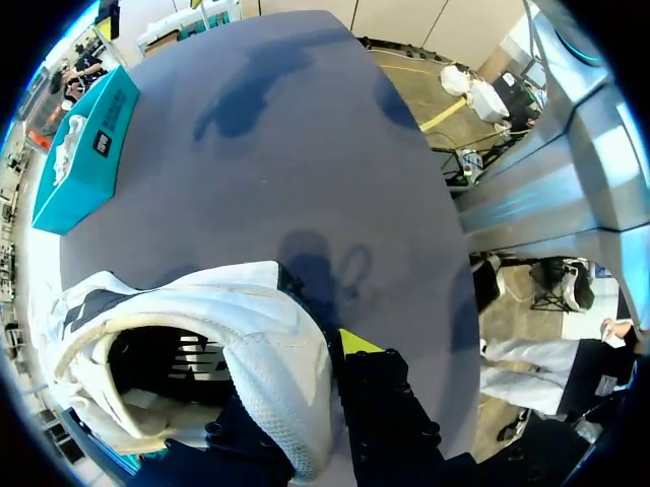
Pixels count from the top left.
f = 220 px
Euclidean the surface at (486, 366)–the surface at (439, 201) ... 145 centimeters.
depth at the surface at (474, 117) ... 136 centimeters.
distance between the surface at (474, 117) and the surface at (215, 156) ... 221 centimeters.
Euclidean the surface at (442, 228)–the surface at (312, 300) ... 24 centimeters.
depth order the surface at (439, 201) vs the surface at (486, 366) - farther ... The surface at (486, 366).
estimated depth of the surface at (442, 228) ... 32 centimeters.
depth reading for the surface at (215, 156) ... 30 centimeters.
